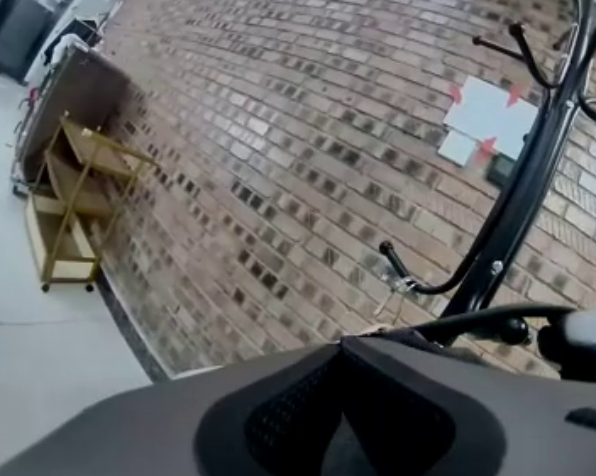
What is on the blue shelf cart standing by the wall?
The cart is gold, not blue, and its shelves look empty.
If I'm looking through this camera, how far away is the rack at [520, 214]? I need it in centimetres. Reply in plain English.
Around 21.8 centimetres.
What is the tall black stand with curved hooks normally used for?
Hanging coats, hats or bags
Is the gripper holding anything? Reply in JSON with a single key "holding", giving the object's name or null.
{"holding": null}
